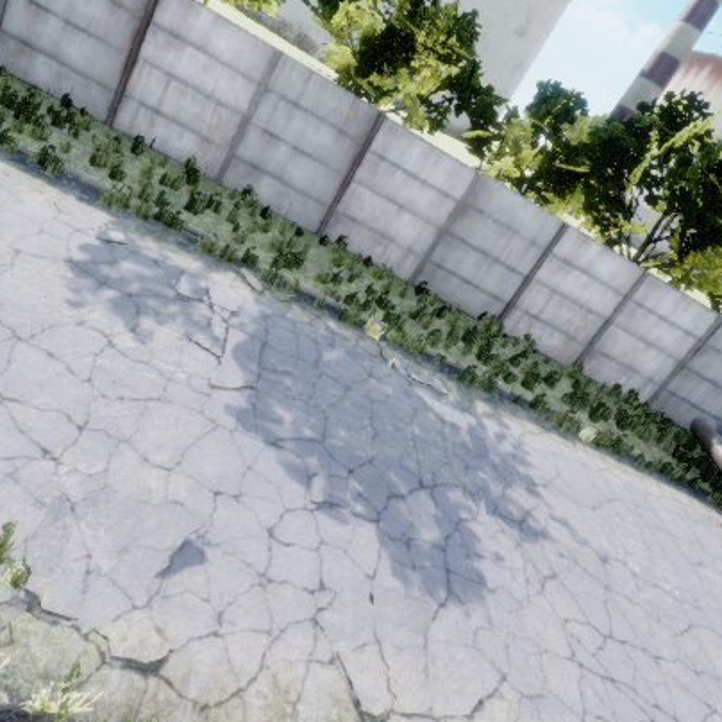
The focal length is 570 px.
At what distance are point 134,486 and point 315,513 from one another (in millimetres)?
2104

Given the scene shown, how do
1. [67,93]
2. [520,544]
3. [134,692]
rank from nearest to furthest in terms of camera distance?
[134,692]
[520,544]
[67,93]

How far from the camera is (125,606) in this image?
5.48 meters

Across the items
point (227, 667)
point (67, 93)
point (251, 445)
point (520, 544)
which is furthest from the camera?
point (67, 93)

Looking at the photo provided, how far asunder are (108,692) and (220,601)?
3.90 ft

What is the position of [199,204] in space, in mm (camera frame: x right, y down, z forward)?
(-3471, -3476, 12567)

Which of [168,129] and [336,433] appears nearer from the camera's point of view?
[336,433]

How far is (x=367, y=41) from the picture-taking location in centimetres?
1632

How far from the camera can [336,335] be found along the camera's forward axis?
11.5 m

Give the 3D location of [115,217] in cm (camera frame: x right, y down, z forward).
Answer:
(-450, -274, 1088)

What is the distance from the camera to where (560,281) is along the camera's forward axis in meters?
15.8

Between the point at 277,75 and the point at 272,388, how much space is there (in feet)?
28.6

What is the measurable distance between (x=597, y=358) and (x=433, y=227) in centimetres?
664

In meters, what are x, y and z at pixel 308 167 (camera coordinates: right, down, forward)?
(-1.33, -5.11, 14.61)

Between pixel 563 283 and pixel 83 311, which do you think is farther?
pixel 563 283

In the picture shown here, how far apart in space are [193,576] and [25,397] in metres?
2.73

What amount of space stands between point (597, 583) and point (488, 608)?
8.59ft

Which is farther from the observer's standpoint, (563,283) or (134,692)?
(563,283)

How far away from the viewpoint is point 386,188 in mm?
14637

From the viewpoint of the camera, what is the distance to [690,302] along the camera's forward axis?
1595cm

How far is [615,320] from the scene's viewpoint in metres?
16.3

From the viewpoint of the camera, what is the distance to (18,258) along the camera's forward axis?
8545 mm

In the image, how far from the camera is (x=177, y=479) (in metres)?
6.81
